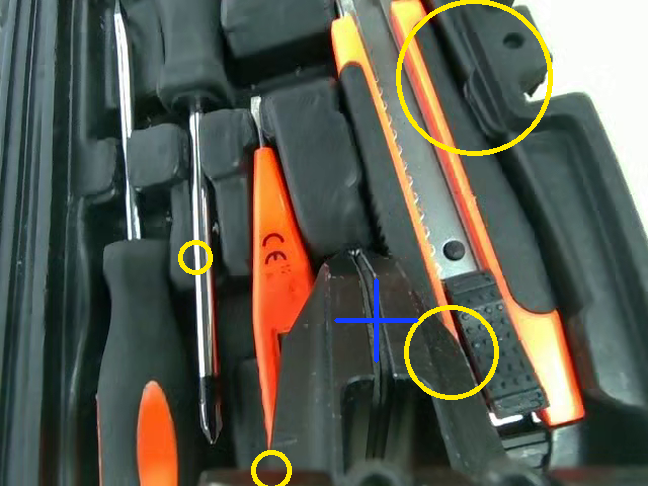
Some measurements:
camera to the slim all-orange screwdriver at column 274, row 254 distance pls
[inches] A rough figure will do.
4 in

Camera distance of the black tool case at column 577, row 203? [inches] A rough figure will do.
3 in

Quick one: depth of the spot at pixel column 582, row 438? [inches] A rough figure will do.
3 in

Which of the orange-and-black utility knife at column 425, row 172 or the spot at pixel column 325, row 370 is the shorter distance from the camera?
the spot at pixel column 325, row 370

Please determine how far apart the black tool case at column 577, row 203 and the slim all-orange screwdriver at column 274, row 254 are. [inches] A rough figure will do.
3 in

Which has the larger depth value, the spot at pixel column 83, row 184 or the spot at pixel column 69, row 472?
the spot at pixel column 83, row 184

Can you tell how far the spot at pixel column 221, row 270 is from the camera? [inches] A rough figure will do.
4 in

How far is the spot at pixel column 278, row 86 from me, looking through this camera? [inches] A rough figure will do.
5 in

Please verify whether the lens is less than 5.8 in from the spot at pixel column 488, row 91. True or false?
true

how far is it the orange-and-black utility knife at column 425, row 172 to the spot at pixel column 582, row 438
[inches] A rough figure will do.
3 in

